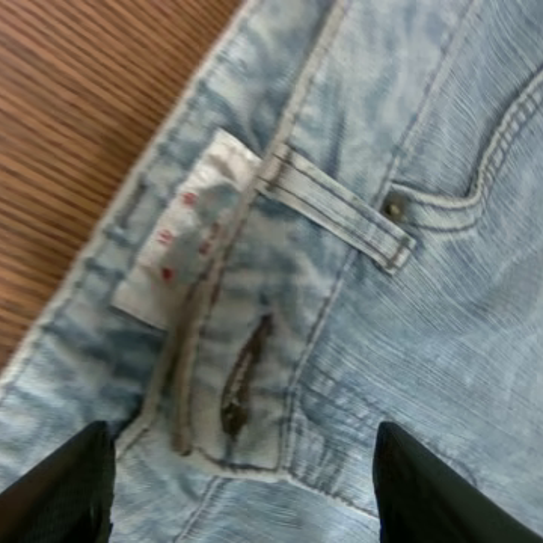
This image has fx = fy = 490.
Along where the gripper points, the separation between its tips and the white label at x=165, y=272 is 4.6 centimeters.
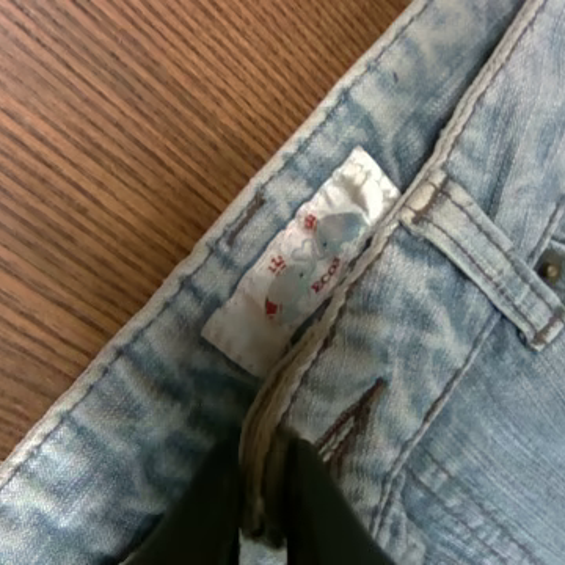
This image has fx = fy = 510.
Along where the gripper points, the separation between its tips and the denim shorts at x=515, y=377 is 4.9 centimeters.
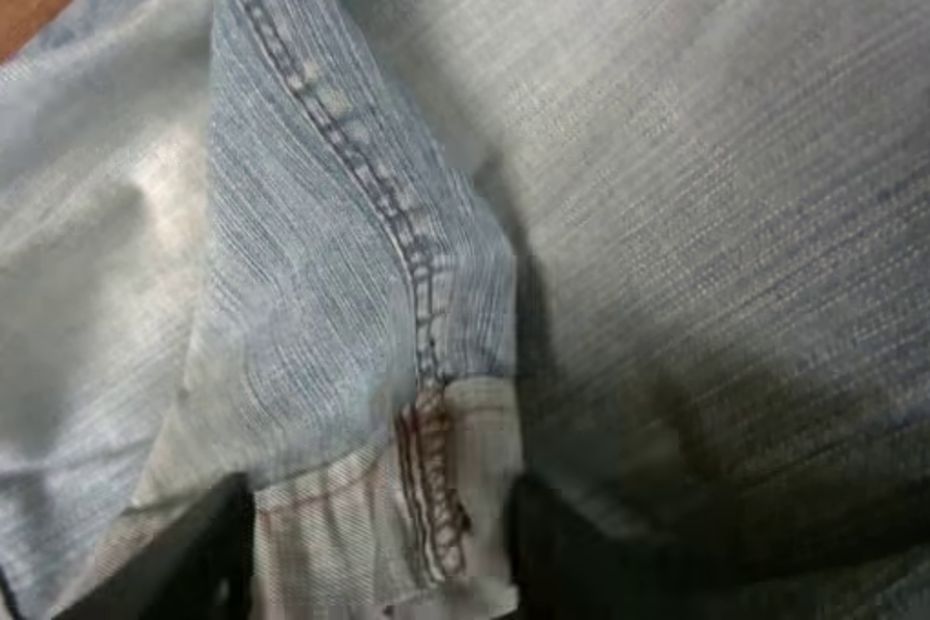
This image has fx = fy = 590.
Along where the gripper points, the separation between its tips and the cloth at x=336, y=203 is 3.7 centimeters.
